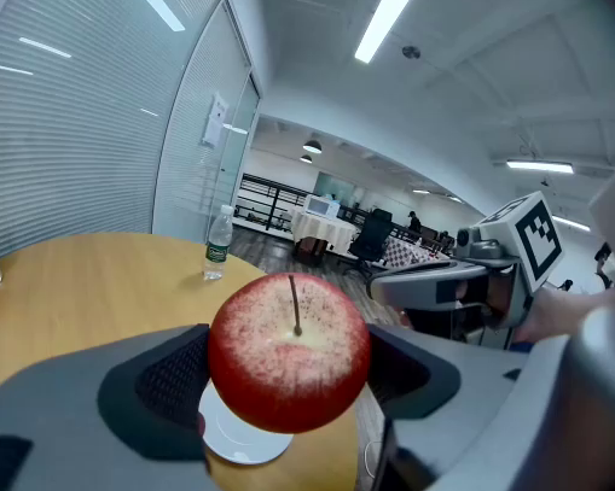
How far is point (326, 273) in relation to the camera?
265.9cm

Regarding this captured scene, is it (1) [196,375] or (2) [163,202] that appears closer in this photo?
(1) [196,375]

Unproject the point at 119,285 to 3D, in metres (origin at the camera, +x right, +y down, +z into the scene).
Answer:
(-0.471, 0.105, 0.316)

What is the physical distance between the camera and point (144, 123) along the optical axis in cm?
63.4

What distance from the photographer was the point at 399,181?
4561 millimetres

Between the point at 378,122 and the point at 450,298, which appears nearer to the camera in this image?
the point at 450,298

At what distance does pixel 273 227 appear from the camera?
3473 millimetres

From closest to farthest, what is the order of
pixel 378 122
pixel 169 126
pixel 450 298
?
1. pixel 450 298
2. pixel 169 126
3. pixel 378 122

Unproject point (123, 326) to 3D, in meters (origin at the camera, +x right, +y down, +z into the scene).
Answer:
(-0.363, 0.168, 0.243)

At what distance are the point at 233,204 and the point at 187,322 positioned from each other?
2917 mm

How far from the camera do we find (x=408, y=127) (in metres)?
2.767

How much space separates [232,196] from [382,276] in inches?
121.19

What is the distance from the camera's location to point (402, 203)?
15.619 ft

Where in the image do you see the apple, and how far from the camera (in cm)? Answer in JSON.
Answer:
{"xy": [291, 350], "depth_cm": 5.7}

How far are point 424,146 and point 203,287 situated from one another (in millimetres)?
4009

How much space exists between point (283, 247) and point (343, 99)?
273.1 centimetres

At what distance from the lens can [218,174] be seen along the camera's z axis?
194.7cm

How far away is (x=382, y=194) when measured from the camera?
15.307ft
